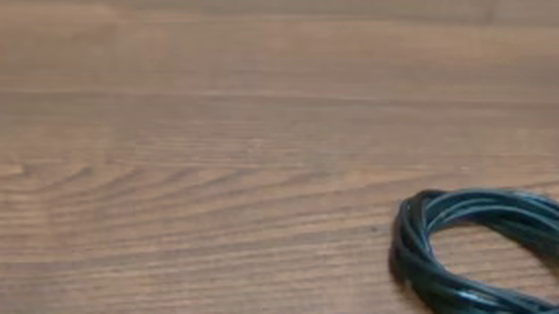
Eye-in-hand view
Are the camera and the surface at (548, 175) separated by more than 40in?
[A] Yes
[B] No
B
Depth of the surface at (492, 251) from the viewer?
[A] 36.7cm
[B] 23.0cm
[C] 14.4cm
A
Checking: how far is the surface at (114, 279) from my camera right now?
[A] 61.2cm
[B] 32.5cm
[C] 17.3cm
B
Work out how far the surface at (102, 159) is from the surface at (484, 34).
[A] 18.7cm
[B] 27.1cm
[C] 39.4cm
C
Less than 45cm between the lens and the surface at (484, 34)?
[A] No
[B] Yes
A
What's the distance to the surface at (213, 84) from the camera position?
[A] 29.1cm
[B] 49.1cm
B
